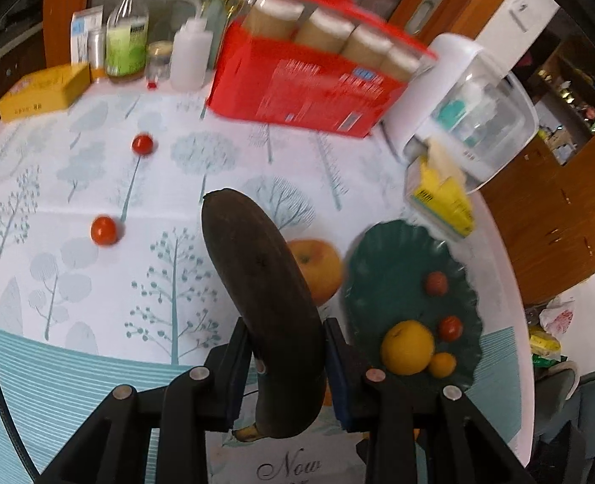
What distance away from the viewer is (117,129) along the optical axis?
10.57 inches

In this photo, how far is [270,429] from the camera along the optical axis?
0.377ft

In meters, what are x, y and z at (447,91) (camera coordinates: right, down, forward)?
(0.241, -0.243, 0.315)

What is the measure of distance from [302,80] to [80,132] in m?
0.32

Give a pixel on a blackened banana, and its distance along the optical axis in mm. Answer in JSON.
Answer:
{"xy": [262, 295], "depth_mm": 95}

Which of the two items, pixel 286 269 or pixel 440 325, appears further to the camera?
pixel 440 325

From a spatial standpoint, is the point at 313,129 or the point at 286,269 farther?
the point at 313,129

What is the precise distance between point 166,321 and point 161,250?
0.07 metres

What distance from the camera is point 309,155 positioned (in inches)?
14.40

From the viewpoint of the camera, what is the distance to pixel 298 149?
0.36m

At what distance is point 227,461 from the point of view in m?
0.15

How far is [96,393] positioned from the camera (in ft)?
0.44

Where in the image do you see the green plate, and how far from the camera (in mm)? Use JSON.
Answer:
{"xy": [390, 260], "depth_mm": 309}

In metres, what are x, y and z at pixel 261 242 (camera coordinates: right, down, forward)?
(-0.013, 0.000, 0.095)

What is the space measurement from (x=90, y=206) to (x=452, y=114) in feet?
2.05

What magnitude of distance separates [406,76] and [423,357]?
1.247ft

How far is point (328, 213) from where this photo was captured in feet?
1.05

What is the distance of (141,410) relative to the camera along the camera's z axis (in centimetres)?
5.8

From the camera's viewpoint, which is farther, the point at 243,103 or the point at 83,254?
the point at 243,103
